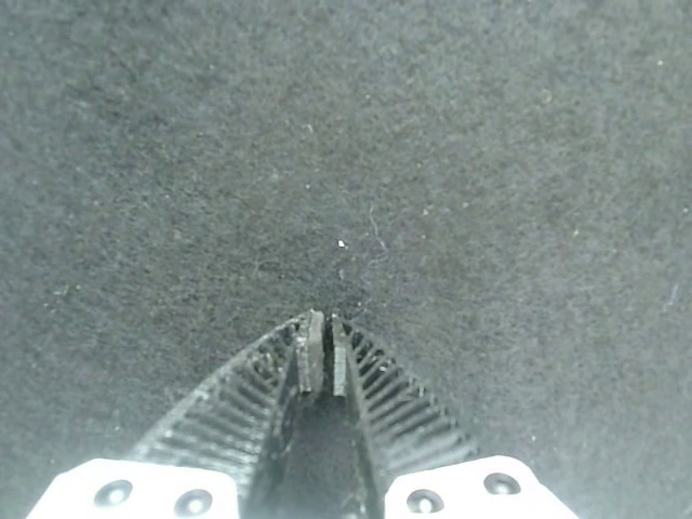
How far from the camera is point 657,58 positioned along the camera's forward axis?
0.103 m

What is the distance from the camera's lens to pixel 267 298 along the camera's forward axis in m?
0.118

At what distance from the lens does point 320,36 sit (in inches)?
4.16

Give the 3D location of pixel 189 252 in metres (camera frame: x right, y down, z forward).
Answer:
(-0.040, -0.002, 0.117)

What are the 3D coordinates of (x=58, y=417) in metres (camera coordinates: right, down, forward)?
(-0.075, 0.040, 0.123)

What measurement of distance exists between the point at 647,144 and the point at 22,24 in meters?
0.142

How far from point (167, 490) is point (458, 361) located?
0.069 meters

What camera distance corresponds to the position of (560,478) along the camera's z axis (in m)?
0.121

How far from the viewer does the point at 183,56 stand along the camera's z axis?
11.1 cm

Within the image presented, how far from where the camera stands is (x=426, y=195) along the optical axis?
0.114m

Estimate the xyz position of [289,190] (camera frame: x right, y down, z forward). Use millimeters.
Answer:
(-16, -16, 112)

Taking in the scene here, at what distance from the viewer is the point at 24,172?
11.5cm

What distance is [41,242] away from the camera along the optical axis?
4.63 inches

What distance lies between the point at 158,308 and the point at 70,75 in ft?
0.189

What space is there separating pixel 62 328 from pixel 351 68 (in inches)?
3.68

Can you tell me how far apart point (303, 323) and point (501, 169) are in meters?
0.059

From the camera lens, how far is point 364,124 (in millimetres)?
110
